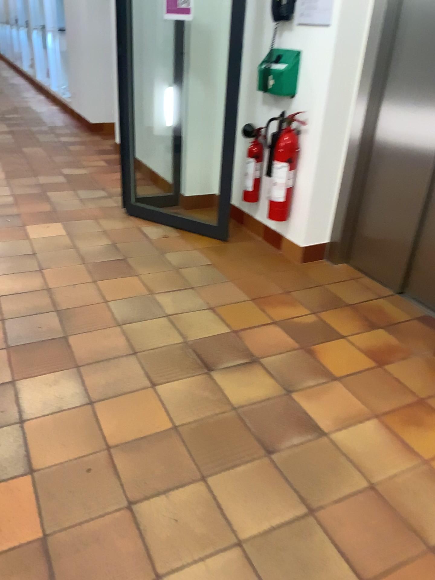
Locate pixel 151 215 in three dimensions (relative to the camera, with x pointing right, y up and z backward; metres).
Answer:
(-0.50, 0.53, -3.71)

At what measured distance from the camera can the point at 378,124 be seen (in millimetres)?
2754

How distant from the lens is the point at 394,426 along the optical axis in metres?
1.85

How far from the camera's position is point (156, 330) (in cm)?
234

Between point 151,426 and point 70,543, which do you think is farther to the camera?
point 151,426

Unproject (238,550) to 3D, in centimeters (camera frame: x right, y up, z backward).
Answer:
(6, -76, -137)

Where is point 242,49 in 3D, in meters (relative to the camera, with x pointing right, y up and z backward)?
(0.16, 1.49, -3.07)

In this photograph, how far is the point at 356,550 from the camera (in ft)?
4.56

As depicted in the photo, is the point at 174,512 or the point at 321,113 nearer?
the point at 174,512

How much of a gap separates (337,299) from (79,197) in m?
2.39

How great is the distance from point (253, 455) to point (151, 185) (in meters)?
3.00

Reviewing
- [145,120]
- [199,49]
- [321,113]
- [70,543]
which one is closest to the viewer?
[70,543]

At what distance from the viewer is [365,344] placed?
2346mm

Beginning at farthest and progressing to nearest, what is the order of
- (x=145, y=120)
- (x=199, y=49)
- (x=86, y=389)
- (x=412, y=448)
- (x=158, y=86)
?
(x=145, y=120) > (x=158, y=86) > (x=199, y=49) > (x=86, y=389) > (x=412, y=448)

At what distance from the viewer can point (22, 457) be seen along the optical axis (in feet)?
5.33

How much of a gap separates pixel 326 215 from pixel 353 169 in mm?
316

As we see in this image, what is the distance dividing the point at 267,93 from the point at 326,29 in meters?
0.55

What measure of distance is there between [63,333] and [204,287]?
2.76 feet

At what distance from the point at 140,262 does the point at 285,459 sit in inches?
66.5

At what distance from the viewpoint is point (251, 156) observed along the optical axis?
3309 millimetres

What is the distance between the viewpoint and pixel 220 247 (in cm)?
329

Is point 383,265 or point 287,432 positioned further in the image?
point 383,265

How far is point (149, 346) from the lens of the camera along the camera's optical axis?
2.22m
